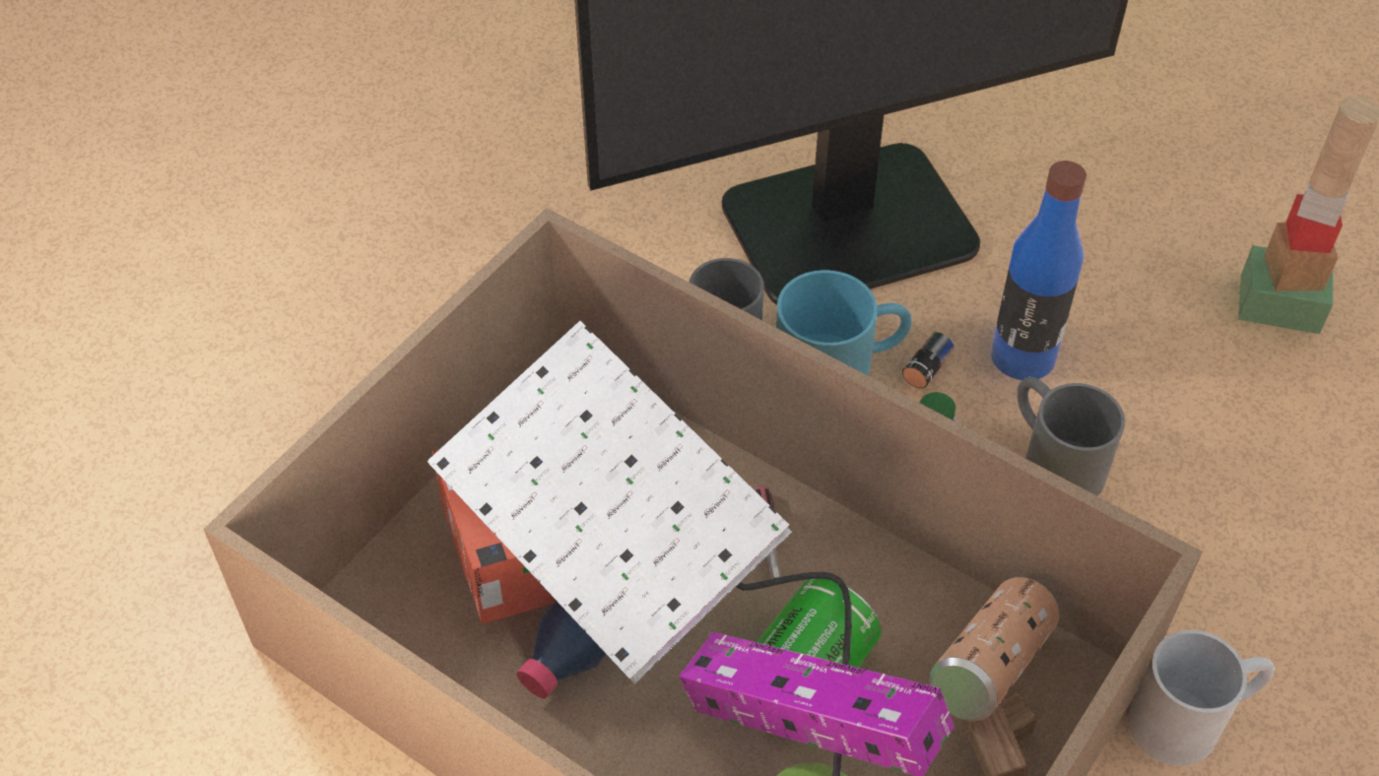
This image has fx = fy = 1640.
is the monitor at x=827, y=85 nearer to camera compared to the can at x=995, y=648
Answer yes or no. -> No
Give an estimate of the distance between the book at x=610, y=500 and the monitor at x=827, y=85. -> 0.45 meters
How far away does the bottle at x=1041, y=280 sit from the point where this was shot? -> 1.39 meters
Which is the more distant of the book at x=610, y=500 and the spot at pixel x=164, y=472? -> The spot at pixel x=164, y=472
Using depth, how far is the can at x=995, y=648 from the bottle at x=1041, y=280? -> 0.35 meters
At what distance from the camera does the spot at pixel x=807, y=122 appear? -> 1.48 meters
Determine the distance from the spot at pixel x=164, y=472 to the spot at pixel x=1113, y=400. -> 0.82 meters
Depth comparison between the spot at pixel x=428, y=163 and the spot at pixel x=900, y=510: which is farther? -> The spot at pixel x=428, y=163
